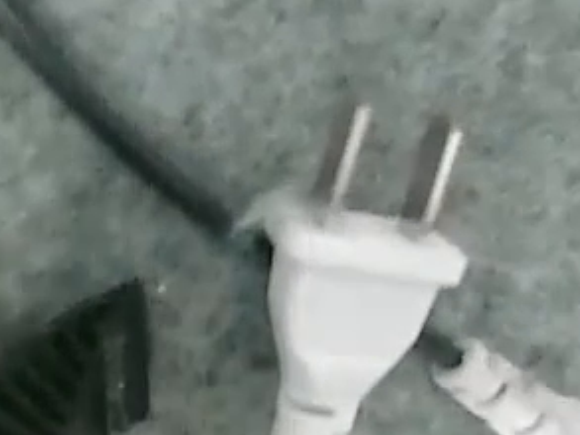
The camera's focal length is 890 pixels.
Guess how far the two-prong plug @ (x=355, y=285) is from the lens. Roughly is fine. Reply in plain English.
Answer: From the lens, the two-prong plug @ (x=355, y=285) is about 11 centimetres away.
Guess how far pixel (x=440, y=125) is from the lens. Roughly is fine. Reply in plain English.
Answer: From the lens, pixel (x=440, y=125) is about 12 centimetres away.
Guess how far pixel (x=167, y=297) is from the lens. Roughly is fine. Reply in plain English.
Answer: From the lens, pixel (x=167, y=297) is about 12 centimetres away.
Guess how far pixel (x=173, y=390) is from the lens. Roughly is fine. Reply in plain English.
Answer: From the lens, pixel (x=173, y=390) is about 12 centimetres away.
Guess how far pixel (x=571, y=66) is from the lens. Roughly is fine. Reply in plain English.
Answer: From the lens, pixel (x=571, y=66) is about 13 centimetres away.
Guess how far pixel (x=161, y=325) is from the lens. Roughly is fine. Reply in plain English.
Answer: From the lens, pixel (x=161, y=325) is about 12 centimetres away.
